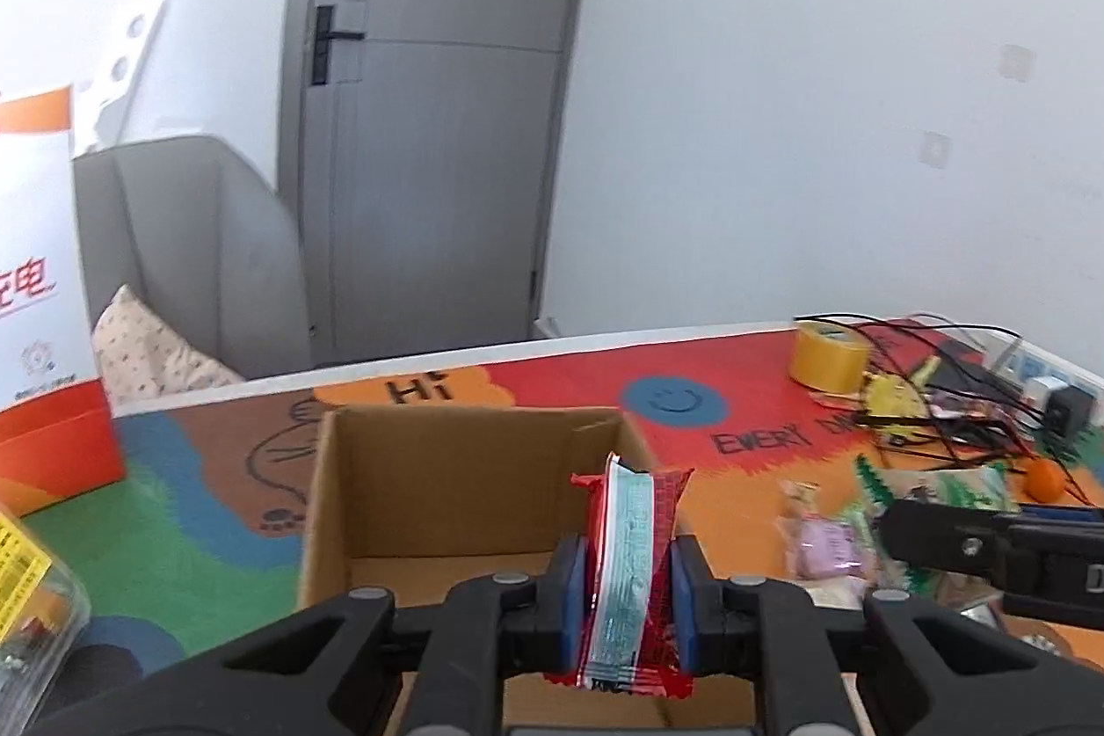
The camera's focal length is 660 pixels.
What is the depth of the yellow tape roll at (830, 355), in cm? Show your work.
Physical span: about 7.7 cm
Opposite edges: (793, 351), (866, 366)
Span in the image = sqrt((866 - 793)^2 + (366 - 351)^2) = 75 px
Depth = focal length * physical span / span in the image = 660 * 7.7 / 75 = 67.8 cm
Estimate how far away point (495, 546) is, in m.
0.353
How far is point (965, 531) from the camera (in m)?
0.147
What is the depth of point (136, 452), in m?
0.389
